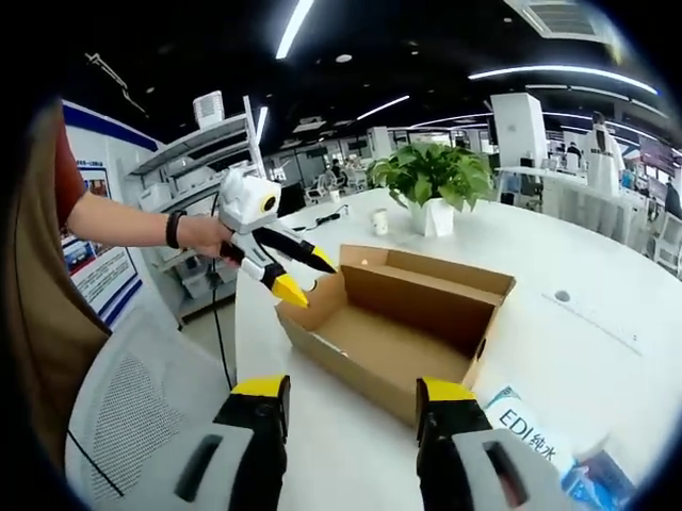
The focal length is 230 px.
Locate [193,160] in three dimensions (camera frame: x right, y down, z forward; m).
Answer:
(-2.443, -1.773, 2.489)

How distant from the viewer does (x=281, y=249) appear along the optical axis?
1.087 feet

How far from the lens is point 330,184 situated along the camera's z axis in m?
5.60

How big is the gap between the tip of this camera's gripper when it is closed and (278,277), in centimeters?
17.3

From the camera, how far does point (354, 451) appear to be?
7.85 inches

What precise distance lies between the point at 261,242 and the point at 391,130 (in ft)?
21.69

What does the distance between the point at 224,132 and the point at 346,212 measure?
189.6 cm

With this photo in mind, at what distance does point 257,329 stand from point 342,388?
251mm

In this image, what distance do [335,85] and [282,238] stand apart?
4397 mm

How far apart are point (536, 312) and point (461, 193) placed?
41.1 cm

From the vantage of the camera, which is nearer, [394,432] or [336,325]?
[394,432]

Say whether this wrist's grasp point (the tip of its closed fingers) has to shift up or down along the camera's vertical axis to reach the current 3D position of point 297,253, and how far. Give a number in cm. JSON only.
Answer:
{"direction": "up", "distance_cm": 8.7}

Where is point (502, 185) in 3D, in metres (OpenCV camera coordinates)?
(2.709, -1.611, 3.161)

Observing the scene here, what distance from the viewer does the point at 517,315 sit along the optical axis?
314 mm

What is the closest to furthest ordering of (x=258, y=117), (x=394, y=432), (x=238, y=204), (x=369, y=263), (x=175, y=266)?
1. (x=394, y=432)
2. (x=238, y=204)
3. (x=369, y=263)
4. (x=175, y=266)
5. (x=258, y=117)

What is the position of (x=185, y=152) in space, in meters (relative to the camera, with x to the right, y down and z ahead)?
(-1.886, -1.392, 1.749)

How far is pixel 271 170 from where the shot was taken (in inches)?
217.99

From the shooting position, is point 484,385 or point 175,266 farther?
point 175,266

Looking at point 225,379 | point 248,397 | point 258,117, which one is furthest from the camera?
point 258,117

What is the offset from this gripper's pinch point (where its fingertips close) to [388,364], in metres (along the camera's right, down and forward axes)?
(0.041, 0.074, 0.176)

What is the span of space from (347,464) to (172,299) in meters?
2.60

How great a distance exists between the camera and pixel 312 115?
177.06 inches

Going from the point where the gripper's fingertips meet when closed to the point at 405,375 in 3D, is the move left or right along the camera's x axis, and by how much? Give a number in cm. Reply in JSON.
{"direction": "right", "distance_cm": 6.2}

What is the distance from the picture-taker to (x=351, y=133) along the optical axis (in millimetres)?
5452

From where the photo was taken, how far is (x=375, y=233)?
2.653ft

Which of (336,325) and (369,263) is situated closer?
(336,325)

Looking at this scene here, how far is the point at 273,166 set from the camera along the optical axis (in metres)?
5.51
